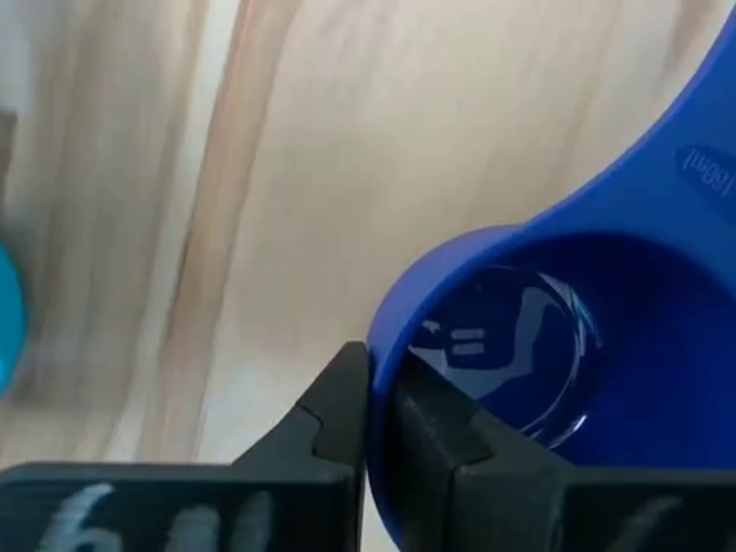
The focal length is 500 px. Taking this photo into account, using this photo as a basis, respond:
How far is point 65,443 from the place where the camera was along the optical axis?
0.130m

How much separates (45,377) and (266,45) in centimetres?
10.4

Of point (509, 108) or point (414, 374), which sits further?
point (509, 108)

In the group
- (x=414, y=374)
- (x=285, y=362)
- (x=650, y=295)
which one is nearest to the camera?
(x=414, y=374)

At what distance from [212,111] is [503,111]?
0.074 m

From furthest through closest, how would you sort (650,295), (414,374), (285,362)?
(285,362) → (650,295) → (414,374)

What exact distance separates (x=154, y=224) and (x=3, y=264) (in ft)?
0.115

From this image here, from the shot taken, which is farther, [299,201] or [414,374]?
[299,201]

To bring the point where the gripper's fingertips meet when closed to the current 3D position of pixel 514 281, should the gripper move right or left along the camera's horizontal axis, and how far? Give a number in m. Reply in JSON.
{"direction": "right", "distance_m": 0.034}

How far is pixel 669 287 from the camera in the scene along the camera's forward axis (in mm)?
107

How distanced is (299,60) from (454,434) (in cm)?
9.6

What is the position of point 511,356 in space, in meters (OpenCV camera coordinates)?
(0.036, 0.020, 0.128)

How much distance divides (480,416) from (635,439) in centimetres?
6.7

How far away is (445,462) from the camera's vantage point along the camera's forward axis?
0.062 m

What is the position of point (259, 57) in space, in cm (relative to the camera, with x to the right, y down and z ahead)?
(-2.6, -5.3, 11.9)

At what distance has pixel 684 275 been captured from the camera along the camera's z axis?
0.101m

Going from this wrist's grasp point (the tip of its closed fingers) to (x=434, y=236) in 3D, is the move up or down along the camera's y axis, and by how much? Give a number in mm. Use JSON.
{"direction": "up", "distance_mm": 30}

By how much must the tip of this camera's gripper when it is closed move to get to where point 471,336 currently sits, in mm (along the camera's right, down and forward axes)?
(24, -5, 16)

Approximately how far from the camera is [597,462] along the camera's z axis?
122 millimetres

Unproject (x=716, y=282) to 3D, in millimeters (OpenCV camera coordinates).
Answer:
(64, 1, 96)

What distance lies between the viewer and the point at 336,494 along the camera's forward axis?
0.115 ft

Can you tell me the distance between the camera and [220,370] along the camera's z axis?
0.433ft

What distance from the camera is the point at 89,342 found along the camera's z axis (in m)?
0.126

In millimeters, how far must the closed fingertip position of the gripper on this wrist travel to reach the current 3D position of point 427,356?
19

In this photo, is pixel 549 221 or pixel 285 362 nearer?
pixel 549 221

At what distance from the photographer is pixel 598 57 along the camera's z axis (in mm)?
131
